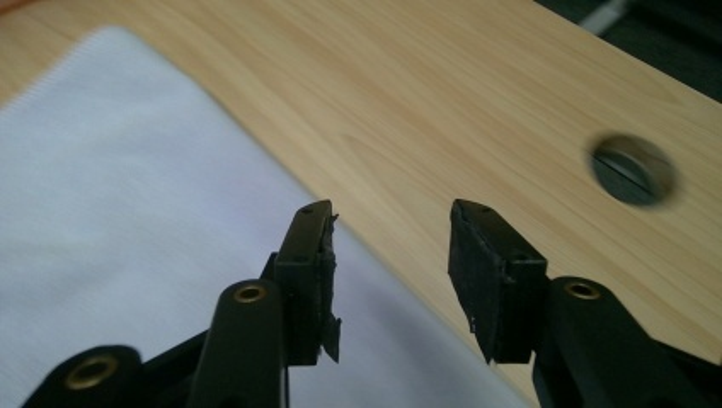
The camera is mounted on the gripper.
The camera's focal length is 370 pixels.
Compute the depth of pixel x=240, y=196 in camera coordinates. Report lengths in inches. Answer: The camera is 7.3 in from pixel x=240, y=196.
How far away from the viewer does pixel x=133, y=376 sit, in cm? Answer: Its depth is about 5.4 cm.
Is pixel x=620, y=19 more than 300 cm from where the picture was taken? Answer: nope
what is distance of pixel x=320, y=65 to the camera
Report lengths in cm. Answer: About 22.8 cm from the camera.
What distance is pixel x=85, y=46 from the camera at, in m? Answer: Approximately 0.229 m.
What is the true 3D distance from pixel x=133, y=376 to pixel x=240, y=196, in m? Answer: roughly 0.136 m
